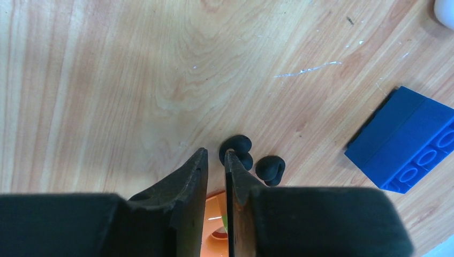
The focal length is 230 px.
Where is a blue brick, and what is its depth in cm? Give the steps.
Position in the image: (402, 144)
Edge pixels: (371, 180), (439, 103)
Size in the image = sqrt((439 - 371)^2 + (180 - 103)^2) = 103 px
True size: about 6.3 cm
Depth = focal length * true size / size in the image = 230 * 6.3 / 103 = 14.1 cm
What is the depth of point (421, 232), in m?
0.35
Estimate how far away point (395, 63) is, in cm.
15.4
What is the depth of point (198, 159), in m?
0.13
